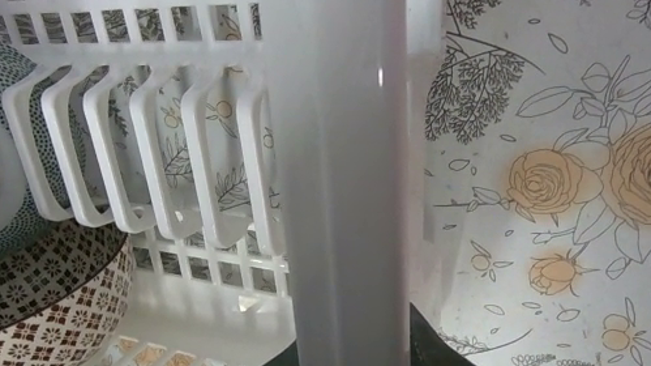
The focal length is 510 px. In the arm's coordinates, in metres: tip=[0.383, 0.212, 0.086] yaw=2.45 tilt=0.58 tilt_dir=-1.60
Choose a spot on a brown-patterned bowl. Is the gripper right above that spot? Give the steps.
Brown-patterned bowl: at (33, 314)
Going straight down, the gripper lands at: (443, 207)
Offset right in the image ≈ -0.147 m
Offset up in the image ≈ -0.034 m
Image right, in the arm's axes = (cos(yaw), sin(yaw)) = (cos(2.45), sin(2.45)) = (-0.770, 0.638)
Image up, in the arm's axes = (-sin(yaw), cos(yaw)) = (-0.638, -0.770)
Move = offset right × image right + offset up × image up = -0.147 × (-0.770, 0.638) + (-0.034) × (-0.638, -0.770) = (0.135, -0.068) m
Goal = tip + move = (0.383, 0.212) + (0.135, -0.068) = (0.518, 0.144) m
Length of the move = √(0.135² + (-0.068)²) = 0.151 m
Lined up (within 0.02 m)? 0.151 ≥ 0.02, so no
